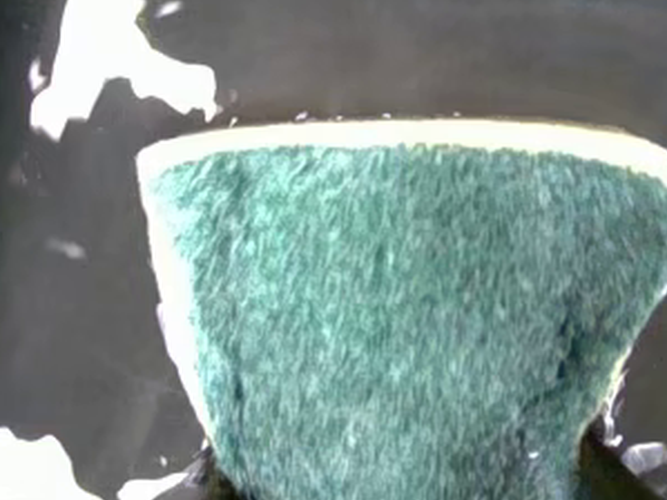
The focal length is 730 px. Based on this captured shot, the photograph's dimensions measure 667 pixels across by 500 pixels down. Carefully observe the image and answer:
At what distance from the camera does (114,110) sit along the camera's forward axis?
0.10m

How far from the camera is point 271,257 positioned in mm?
75

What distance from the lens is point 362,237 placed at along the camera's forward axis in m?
0.07

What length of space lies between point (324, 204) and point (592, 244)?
27mm

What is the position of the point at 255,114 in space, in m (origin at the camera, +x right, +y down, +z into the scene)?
(-0.010, -0.017, 0.094)

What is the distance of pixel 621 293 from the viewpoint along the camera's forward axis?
72 mm

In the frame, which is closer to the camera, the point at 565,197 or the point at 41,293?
the point at 565,197

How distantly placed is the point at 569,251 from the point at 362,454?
0.099 ft

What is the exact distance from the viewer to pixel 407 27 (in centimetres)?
9.0

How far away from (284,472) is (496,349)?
2.6 cm

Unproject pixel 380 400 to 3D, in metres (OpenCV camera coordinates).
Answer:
(0.005, 0.015, 0.076)

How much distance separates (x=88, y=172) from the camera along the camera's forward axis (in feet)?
0.32

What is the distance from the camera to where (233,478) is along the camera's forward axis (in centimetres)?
8.6

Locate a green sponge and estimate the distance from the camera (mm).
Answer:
(413,362), 74 mm

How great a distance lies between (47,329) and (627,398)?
0.255 feet

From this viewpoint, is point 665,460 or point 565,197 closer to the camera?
point 565,197

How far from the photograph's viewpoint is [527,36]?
88 millimetres
